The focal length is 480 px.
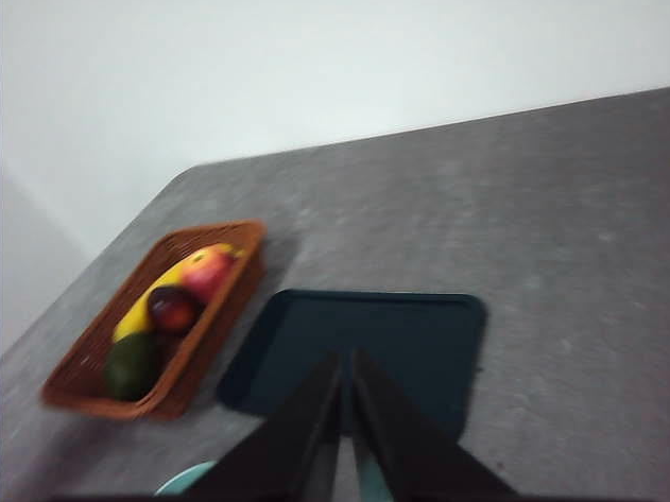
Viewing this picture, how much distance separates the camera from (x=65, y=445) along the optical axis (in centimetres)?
56.0

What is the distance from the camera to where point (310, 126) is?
877 mm

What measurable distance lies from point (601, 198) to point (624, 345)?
0.195 metres

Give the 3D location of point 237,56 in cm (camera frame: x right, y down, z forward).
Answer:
(-16.7, -33.4, 82.7)

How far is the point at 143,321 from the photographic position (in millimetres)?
600

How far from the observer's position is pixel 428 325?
0.479 meters

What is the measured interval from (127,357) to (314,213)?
0.326m

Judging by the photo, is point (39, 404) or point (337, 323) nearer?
point (337, 323)

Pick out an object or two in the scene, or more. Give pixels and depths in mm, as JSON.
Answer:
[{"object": "dark maroon fruit", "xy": [173, 310], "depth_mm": 576}, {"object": "flat black tray", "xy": [394, 328], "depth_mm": 494}, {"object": "avocado", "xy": [130, 364], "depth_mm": 525}, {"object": "yellow banana", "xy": [143, 306], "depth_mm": 613}]

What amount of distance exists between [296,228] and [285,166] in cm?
21.6

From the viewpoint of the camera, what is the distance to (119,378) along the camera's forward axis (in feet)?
1.700

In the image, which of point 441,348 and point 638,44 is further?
point 638,44

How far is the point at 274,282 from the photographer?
25.06 inches

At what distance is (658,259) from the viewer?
436mm

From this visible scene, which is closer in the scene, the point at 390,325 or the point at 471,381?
the point at 471,381

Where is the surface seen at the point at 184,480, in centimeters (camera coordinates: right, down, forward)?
(-12.4, 18.8, 39.8)

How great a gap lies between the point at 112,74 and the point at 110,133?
0.170m

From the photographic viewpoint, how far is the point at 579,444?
0.348 meters
